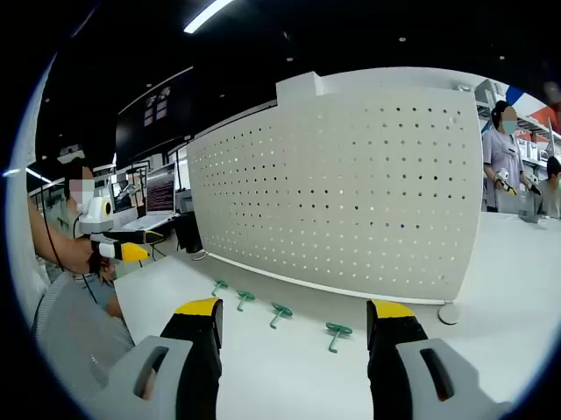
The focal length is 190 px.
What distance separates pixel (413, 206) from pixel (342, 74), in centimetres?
303.8
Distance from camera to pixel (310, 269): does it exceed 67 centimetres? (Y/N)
N.
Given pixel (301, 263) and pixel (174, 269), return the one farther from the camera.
pixel (174, 269)
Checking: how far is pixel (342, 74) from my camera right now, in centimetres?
223.3
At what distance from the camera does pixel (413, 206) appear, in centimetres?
23.9
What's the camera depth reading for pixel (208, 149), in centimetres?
43.9
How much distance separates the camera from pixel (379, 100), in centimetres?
21.9
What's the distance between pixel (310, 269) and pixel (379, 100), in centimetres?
33.7
